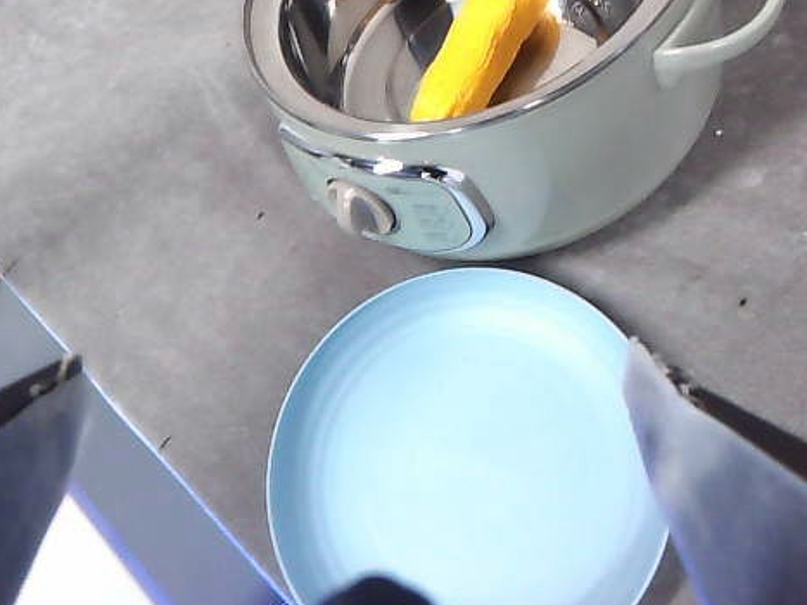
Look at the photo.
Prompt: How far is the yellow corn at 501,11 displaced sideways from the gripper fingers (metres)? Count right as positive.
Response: 0.075

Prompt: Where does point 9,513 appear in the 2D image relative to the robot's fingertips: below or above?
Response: Below.

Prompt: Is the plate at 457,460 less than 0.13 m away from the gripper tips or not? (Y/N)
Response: N.

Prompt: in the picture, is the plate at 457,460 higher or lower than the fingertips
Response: Lower.

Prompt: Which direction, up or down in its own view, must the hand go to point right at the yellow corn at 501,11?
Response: up

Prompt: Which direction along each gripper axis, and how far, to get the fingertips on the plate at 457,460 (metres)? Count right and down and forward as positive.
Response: [0.047, 0.180, 0.208]

